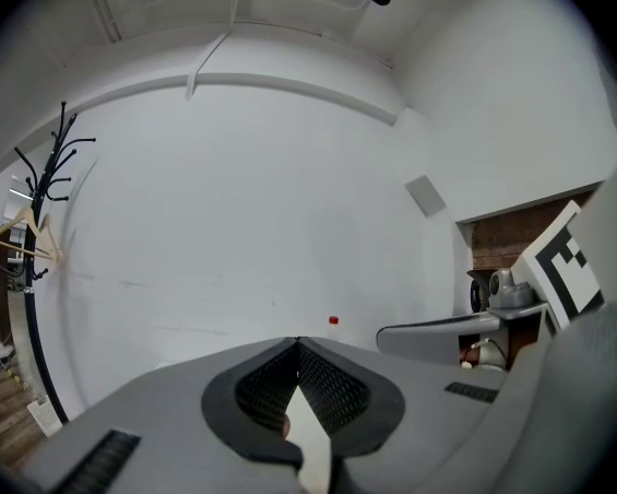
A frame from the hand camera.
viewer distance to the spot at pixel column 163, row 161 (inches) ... 21.3
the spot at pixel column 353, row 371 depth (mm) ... 65
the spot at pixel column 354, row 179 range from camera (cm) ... 78.1
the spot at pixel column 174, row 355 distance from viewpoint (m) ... 0.457
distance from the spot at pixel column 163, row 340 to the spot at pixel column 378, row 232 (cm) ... 105.8
